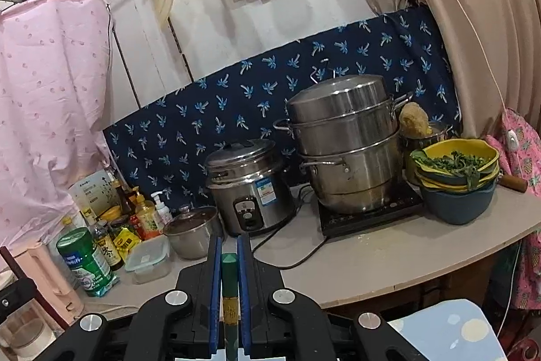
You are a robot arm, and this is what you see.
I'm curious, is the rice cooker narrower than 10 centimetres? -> No.
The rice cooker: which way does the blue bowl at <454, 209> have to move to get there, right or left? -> Left.
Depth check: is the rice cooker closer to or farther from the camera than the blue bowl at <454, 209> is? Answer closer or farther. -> Farther.
